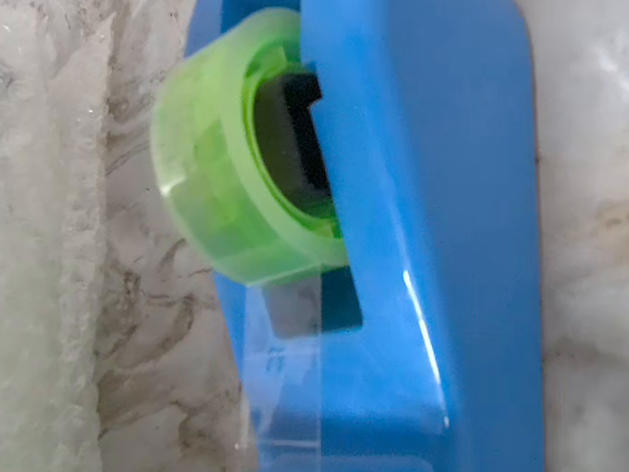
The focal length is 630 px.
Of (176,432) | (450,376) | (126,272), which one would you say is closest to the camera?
(450,376)

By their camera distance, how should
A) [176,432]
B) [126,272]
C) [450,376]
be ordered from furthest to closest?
1. [126,272]
2. [176,432]
3. [450,376]

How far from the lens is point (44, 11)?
0.347 metres

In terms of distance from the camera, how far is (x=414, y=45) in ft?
0.335

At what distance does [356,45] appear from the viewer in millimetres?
97

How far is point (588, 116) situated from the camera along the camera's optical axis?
0.387 ft

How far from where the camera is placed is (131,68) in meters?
0.265

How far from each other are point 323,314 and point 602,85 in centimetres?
6.9

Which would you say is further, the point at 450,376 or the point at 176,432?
the point at 176,432

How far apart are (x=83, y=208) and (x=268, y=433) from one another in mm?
136

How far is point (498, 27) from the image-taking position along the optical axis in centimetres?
12.1

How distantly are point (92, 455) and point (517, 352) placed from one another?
0.499ft

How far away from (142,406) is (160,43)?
0.417 feet

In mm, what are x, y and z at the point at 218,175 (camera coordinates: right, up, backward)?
(-14, 9, -100)

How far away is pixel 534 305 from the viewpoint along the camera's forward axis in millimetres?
113

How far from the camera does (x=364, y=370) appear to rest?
0.103 meters

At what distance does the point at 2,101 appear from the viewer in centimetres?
24.9

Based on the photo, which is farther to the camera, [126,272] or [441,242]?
[126,272]

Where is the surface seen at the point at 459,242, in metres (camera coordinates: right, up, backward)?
(0.024, -0.001, -0.101)

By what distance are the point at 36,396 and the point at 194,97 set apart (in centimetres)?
14.0

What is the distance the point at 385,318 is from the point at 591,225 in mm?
46

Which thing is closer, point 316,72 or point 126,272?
point 316,72

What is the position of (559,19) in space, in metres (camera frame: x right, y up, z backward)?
(0.053, 0.043, -0.128)
